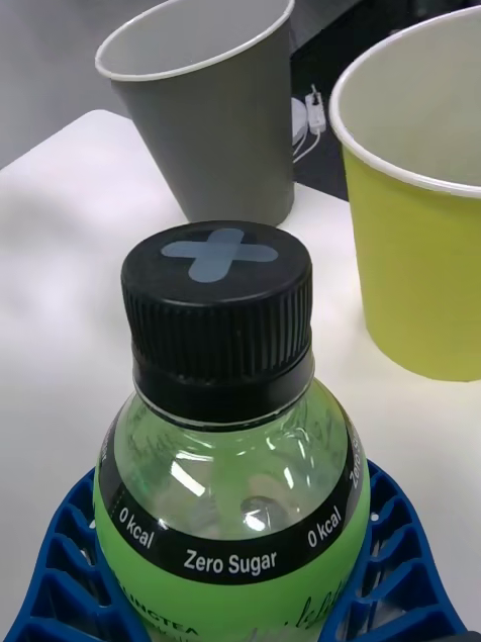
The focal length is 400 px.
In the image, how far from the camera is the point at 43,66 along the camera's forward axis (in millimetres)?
1568

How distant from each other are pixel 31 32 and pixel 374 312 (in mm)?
1824

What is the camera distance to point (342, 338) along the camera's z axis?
0.424 meters

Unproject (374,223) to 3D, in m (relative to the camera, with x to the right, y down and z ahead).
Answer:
(0.087, -0.063, 0.258)

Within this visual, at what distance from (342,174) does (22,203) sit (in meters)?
1.357

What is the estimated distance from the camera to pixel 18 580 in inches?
13.56

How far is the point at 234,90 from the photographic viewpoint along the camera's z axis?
14.34 inches

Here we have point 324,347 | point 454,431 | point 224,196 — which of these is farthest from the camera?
point 224,196

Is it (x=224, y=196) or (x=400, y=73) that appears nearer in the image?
(x=400, y=73)

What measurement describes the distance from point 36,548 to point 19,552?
0.017 meters

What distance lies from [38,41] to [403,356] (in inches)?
73.16

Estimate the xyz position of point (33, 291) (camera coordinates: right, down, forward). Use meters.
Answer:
(-0.304, -0.043, 0.579)

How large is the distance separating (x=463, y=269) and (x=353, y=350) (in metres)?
0.187

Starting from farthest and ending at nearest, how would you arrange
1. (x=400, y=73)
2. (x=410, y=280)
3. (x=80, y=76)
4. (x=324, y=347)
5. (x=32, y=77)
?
(x=80, y=76) → (x=32, y=77) → (x=324, y=347) → (x=400, y=73) → (x=410, y=280)

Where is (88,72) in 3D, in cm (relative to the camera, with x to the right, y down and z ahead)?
(-65.8, -107.6, 169.8)

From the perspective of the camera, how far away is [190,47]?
0.495 meters

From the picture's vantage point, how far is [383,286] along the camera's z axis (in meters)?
0.308

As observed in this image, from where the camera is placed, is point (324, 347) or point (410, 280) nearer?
point (410, 280)

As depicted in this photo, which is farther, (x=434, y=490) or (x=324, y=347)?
(x=324, y=347)

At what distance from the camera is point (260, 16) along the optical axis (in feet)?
1.486

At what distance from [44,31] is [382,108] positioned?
178.3 centimetres

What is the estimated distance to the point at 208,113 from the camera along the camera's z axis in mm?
378

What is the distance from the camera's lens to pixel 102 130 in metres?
0.840
